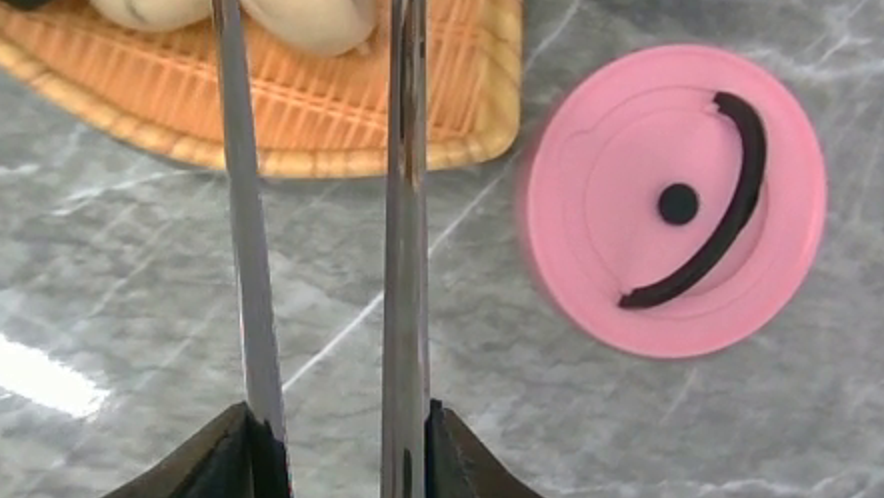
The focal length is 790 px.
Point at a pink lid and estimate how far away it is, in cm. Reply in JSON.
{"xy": [675, 189], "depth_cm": 30.6}
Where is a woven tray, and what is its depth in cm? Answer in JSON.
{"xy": [137, 85], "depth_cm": 28.7}
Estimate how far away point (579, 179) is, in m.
0.304
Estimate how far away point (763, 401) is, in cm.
34.0
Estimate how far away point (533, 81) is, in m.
0.315
